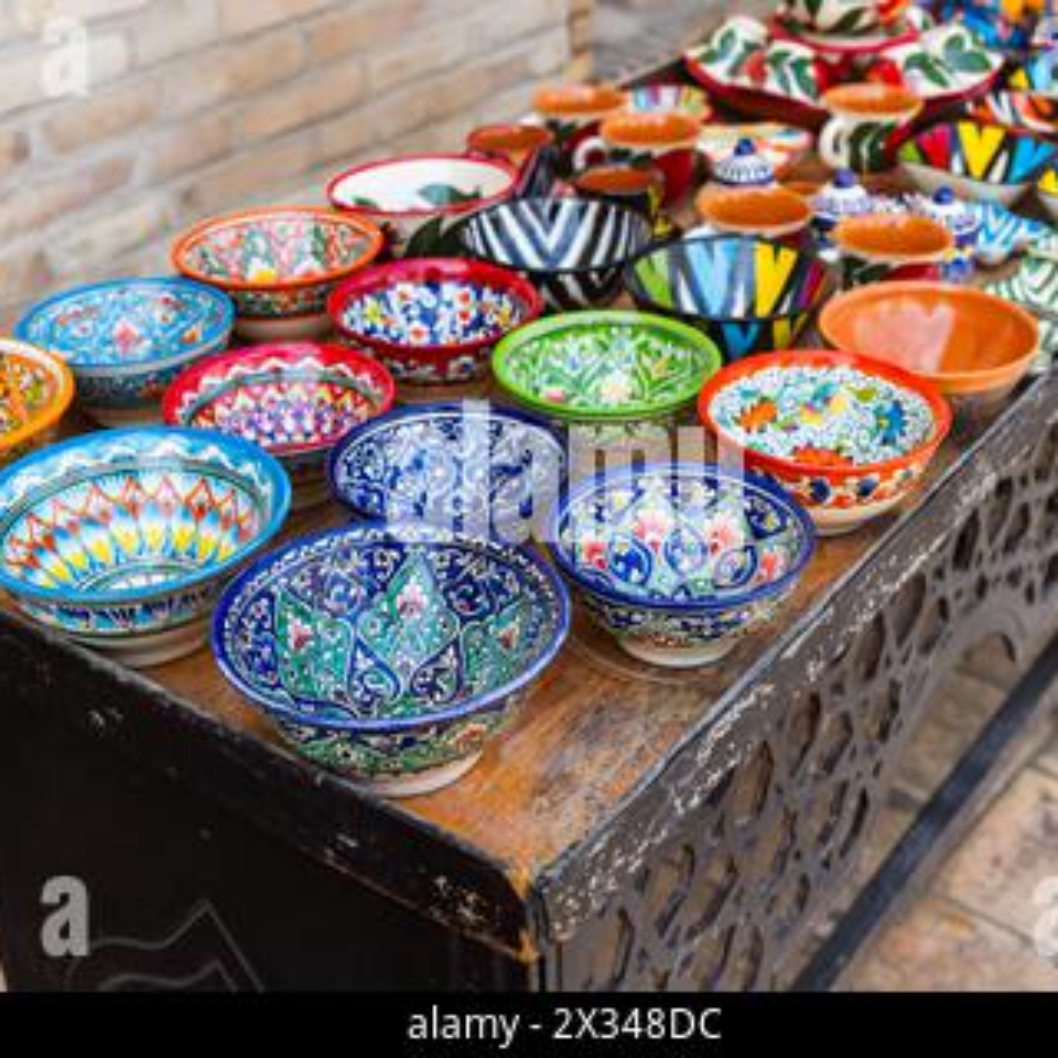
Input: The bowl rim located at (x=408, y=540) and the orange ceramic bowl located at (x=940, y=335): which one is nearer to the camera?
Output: The bowl rim.
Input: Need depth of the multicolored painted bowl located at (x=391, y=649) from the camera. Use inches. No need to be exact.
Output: 46 inches.
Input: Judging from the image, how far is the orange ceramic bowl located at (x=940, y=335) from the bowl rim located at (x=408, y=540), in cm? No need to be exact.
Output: 39 centimetres.
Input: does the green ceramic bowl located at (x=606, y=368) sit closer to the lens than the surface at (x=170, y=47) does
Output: Yes.
